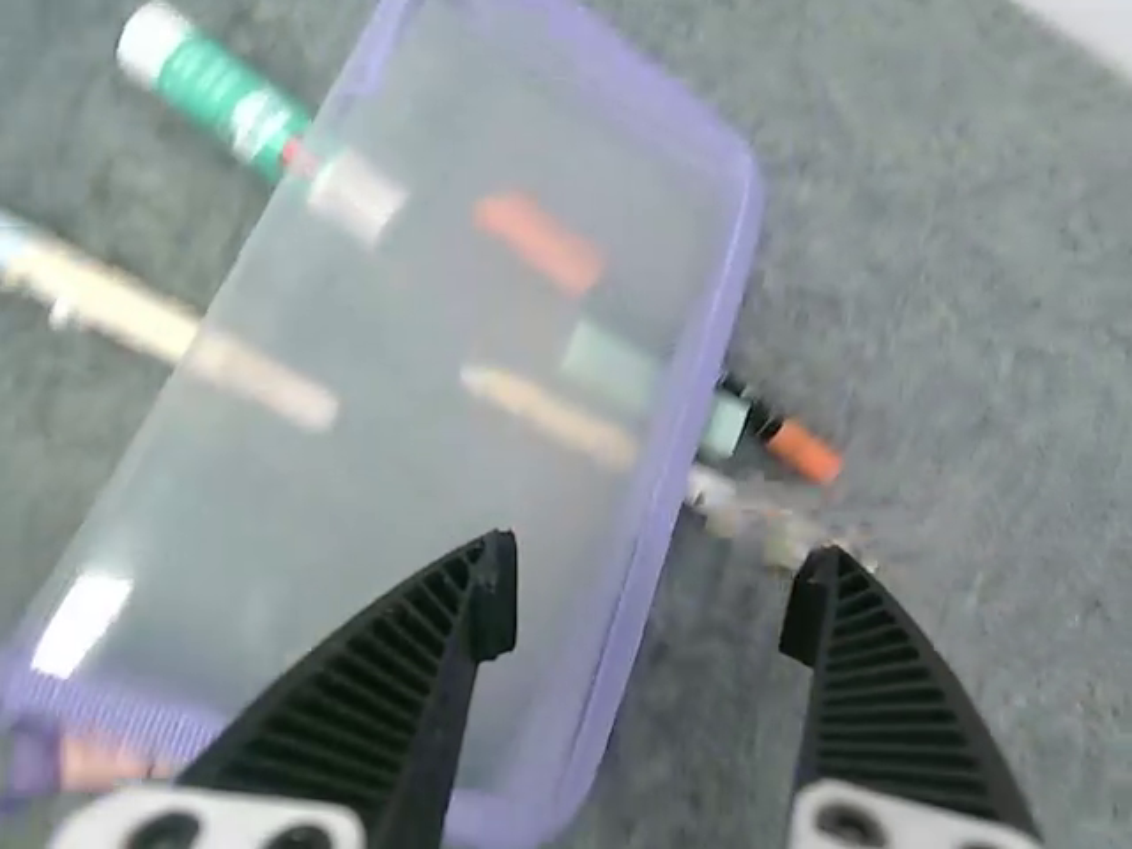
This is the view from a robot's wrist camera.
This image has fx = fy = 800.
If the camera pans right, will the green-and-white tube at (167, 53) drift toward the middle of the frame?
No
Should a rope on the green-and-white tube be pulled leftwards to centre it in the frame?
No
